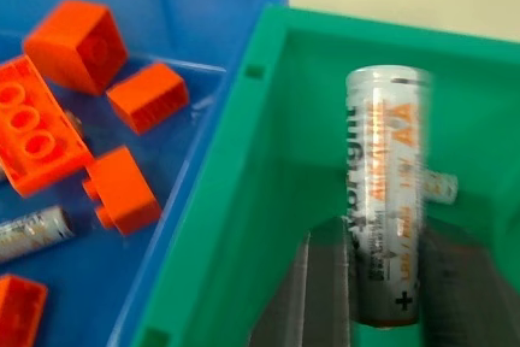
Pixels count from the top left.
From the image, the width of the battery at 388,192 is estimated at 0.014 m.
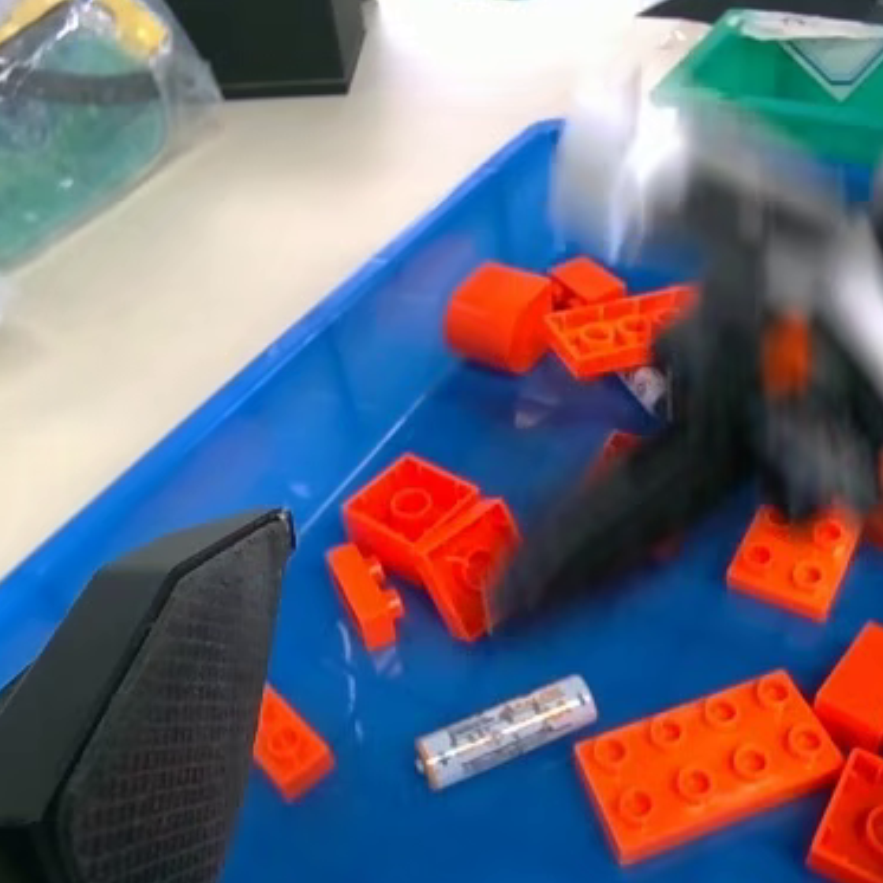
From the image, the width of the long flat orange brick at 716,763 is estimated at 0.030 m.
